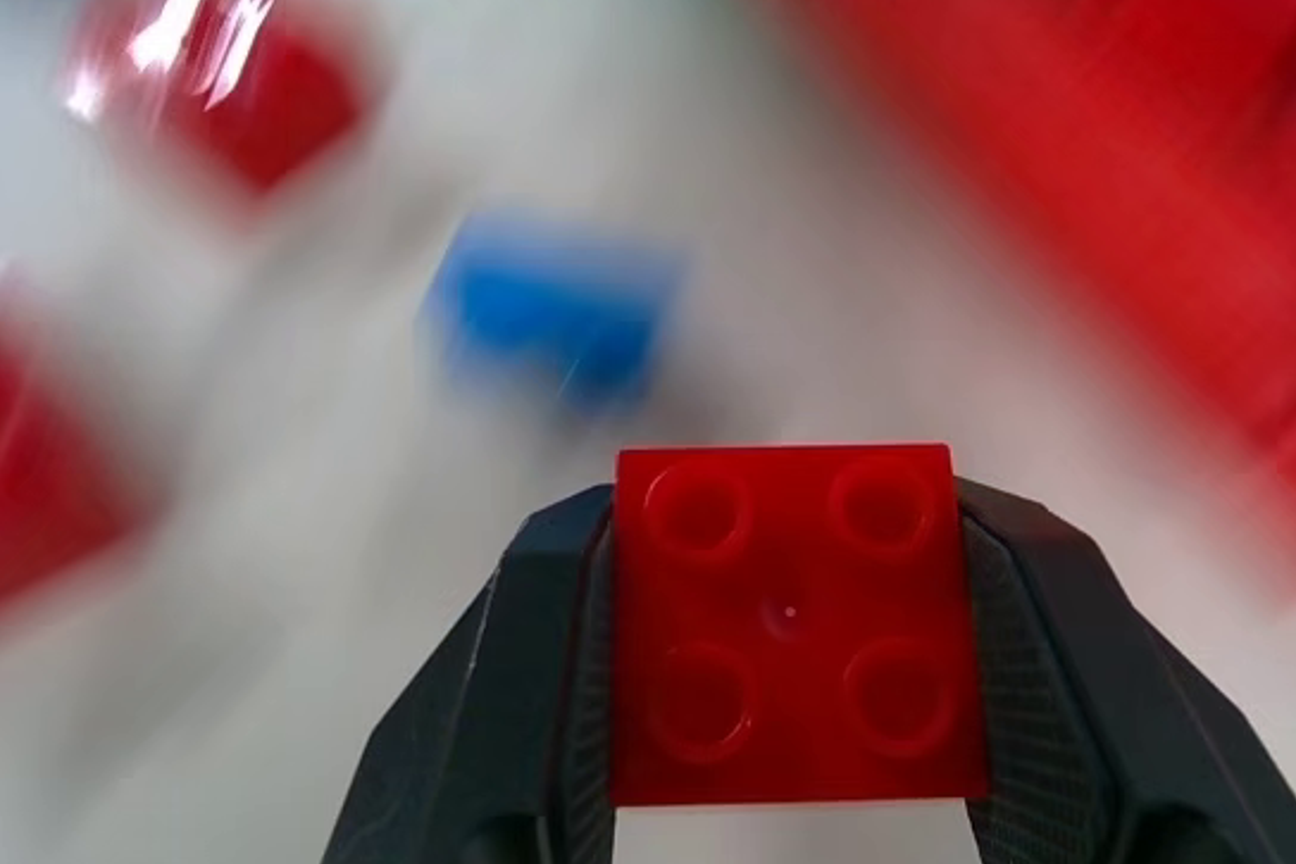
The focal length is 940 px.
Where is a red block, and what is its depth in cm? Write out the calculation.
Pixel: (794, 620)
Endpoints: (792, 448), (798, 803)
Size in pixels = sqrt((798 - 792)**2 + (803 - 448)**2) = 355 px
True size ~ 3.1 cm
Depth = focal length * true size / size in pixels = 940 * 3.1 / 355 = 8.2 cm
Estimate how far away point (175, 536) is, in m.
0.138
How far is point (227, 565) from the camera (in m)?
0.136
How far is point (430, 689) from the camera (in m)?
0.067
